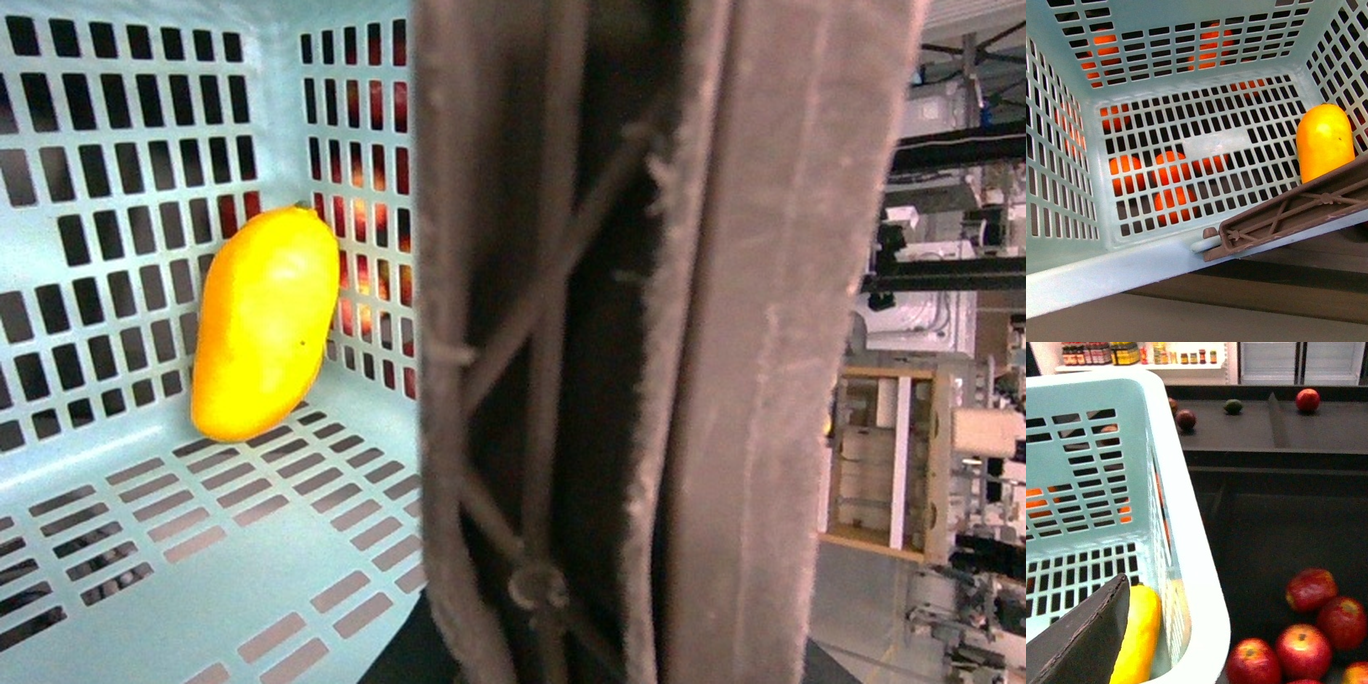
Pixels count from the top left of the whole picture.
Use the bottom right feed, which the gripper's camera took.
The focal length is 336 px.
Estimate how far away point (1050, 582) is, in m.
0.359
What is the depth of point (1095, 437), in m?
0.321
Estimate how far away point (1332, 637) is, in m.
0.513
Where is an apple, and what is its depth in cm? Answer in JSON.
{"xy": [1304, 650], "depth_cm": 47.1}
